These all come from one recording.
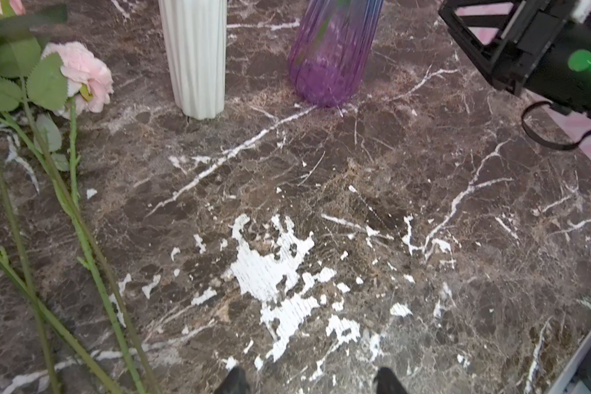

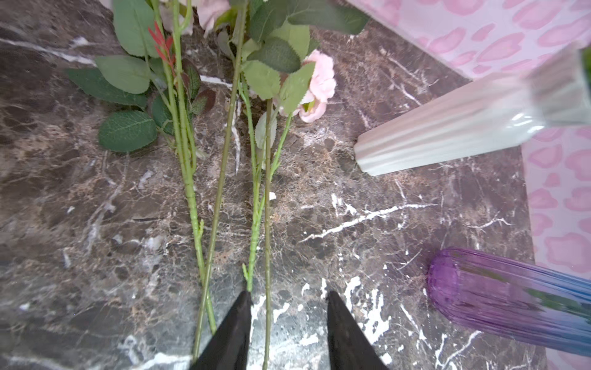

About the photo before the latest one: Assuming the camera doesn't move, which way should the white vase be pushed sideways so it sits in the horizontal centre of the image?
right
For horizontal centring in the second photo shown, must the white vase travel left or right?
left
